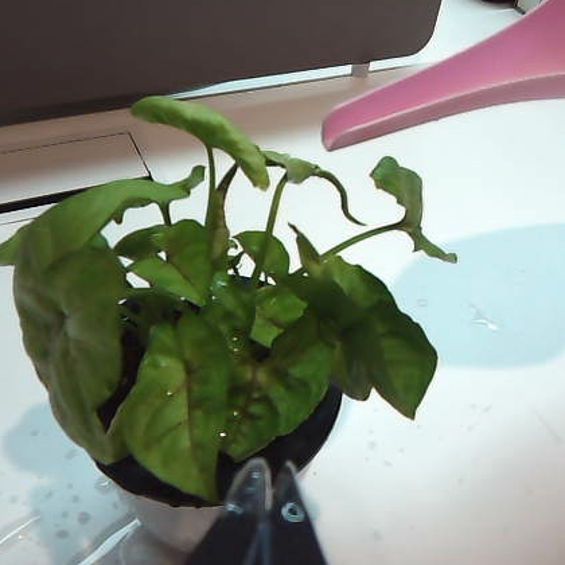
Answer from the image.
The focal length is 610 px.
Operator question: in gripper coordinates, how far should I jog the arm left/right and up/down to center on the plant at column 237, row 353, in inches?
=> 1.1 in to the left, 2.6 in down
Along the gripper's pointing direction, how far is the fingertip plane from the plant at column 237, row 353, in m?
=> approx. 0.113 m
